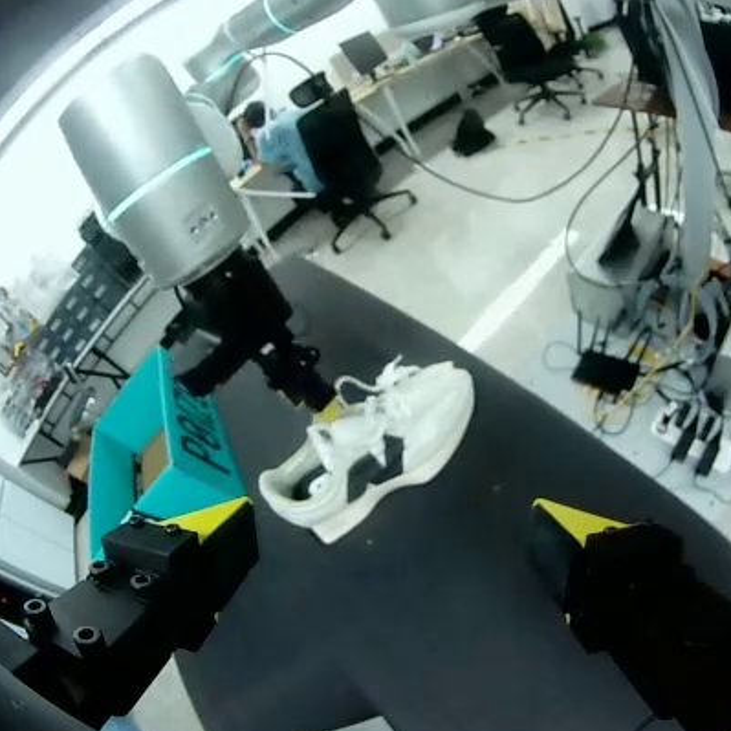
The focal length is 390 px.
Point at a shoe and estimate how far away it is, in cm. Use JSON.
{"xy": [391, 440], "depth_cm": 42.8}
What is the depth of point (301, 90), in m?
1.68
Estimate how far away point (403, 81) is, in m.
3.15
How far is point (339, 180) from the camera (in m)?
2.09
